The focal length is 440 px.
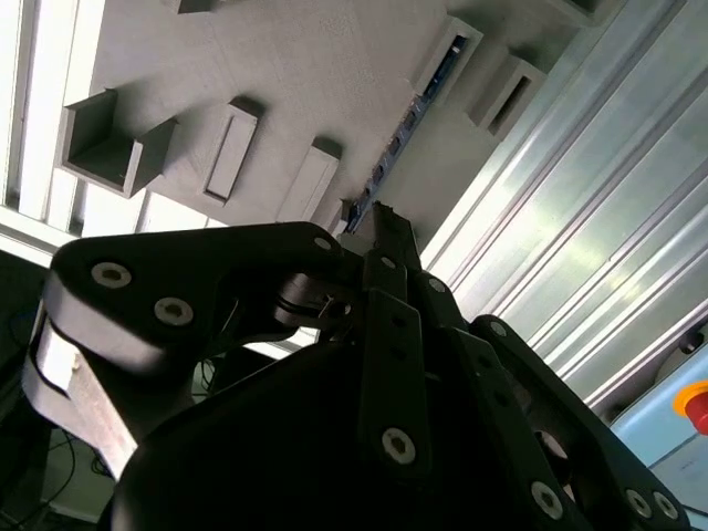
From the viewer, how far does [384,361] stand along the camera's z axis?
0.264ft

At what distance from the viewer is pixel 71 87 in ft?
0.779

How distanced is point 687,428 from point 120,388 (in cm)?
37.6

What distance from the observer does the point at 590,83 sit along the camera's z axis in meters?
0.225

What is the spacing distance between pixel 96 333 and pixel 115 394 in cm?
1.0

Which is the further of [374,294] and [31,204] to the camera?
[31,204]

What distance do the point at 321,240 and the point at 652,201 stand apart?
233mm

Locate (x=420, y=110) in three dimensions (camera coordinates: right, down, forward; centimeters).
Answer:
(3.3, -7.4, 21.2)

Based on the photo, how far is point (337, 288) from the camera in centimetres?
11.2

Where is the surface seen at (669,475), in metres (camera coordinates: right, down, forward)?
(0.247, 0.165, 0.337)

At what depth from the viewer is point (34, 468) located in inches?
67.95

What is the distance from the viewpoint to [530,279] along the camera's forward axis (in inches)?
11.40

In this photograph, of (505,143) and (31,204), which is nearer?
(505,143)

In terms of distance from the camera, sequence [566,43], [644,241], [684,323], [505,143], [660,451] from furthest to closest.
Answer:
[660,451] > [684,323] > [644,241] > [505,143] > [566,43]

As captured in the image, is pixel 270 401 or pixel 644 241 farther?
pixel 644 241

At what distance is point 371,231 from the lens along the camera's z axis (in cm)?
14.8

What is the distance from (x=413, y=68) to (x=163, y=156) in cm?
14.4

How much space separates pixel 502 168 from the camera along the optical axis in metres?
0.251

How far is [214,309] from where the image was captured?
0.079 m

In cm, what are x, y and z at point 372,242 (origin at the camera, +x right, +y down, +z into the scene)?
(0.6, -0.6, 14.1)

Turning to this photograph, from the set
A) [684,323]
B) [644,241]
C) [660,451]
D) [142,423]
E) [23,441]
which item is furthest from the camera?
[23,441]

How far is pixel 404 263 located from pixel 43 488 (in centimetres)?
230.1

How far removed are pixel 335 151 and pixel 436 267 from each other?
0.336 feet
